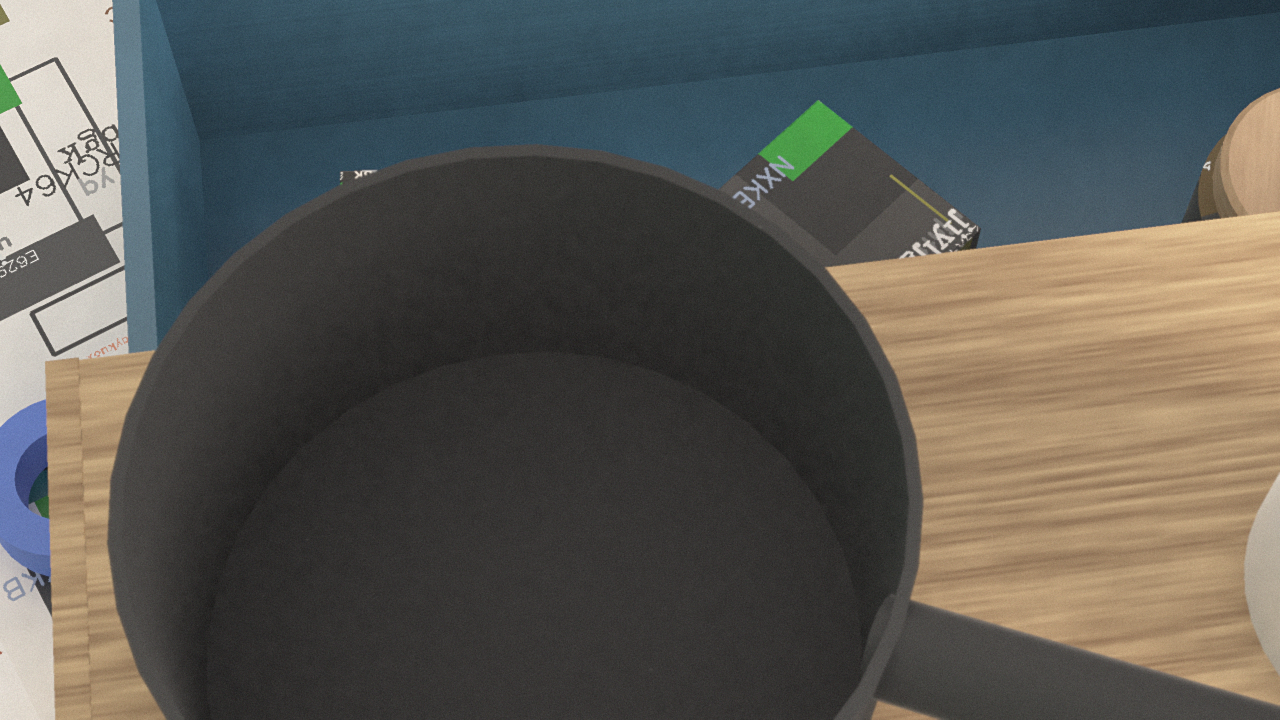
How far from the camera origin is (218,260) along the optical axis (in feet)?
2.66

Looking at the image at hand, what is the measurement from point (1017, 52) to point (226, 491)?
387 mm

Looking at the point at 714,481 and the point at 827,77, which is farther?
the point at 827,77

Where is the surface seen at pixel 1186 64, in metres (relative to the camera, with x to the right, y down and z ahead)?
(0.194, -0.105, 0.847)

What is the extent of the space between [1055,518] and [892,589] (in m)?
0.10

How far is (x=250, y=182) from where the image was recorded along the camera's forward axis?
82.6 cm

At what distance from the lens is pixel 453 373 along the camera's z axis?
613 mm

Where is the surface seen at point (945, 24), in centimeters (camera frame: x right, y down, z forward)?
(10.7, -11.7, 83.4)

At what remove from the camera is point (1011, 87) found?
842 mm

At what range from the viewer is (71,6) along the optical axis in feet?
2.87

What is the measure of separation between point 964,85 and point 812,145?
0.13m

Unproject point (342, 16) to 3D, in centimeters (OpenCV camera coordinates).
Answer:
(-9.7, -11.2, 78.1)

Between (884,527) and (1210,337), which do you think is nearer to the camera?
(884,527)

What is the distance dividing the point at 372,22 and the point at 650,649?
0.29 meters

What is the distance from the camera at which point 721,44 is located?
0.83 meters

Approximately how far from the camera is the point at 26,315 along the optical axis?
0.81 metres

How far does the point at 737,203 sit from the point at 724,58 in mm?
312

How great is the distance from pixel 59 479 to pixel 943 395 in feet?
0.74

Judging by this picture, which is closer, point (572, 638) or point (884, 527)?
point (884, 527)

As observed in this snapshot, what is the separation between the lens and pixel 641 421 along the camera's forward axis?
607mm

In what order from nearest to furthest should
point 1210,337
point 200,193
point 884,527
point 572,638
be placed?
point 884,527
point 572,638
point 1210,337
point 200,193

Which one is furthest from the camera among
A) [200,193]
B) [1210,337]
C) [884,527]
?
[200,193]

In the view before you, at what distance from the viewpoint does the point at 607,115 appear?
0.84 metres
